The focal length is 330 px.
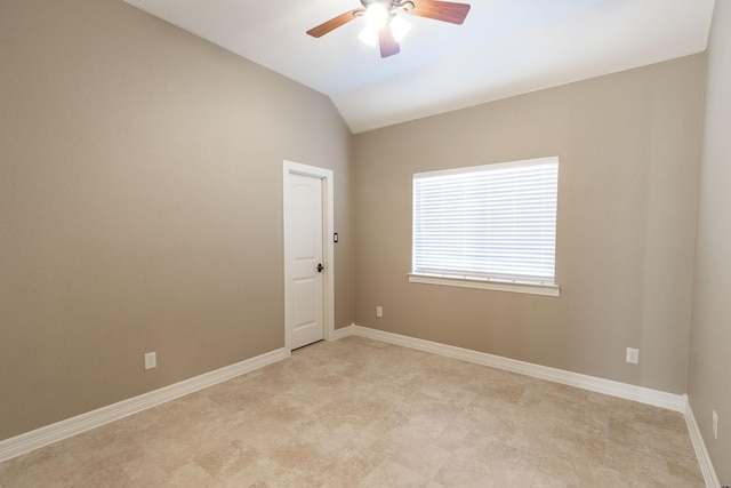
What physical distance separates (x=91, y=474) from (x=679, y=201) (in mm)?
4278

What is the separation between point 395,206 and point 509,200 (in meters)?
1.34

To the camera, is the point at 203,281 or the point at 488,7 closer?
the point at 488,7

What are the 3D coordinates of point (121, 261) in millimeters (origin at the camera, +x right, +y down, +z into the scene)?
(-1812, 127, 2463)

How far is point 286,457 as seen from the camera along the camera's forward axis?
6.63 ft

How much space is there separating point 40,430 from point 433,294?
3.39 meters

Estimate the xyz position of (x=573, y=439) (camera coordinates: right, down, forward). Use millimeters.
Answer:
(1381, 1294, 2195)

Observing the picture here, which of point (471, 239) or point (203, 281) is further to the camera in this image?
point (471, 239)

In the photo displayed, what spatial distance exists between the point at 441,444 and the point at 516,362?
4.90 feet

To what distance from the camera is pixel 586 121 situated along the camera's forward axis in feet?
9.33

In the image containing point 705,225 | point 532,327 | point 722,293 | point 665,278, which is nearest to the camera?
point 722,293

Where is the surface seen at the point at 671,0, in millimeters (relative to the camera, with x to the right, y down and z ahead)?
(2016, -1606, 2188)

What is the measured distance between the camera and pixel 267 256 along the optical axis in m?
3.45

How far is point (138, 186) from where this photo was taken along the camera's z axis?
2541mm

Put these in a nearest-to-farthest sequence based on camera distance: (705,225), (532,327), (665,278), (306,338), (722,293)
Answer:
(722,293) < (705,225) < (665,278) < (532,327) < (306,338)

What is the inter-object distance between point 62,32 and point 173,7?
2.42 ft

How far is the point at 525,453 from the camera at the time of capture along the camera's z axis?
207 centimetres

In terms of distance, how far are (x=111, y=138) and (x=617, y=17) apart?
3747 mm

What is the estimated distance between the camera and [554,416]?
2.47 metres

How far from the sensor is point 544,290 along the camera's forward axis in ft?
10.1

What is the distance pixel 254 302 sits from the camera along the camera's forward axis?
3.35m

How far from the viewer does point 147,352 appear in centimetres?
261

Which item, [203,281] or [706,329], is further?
[203,281]
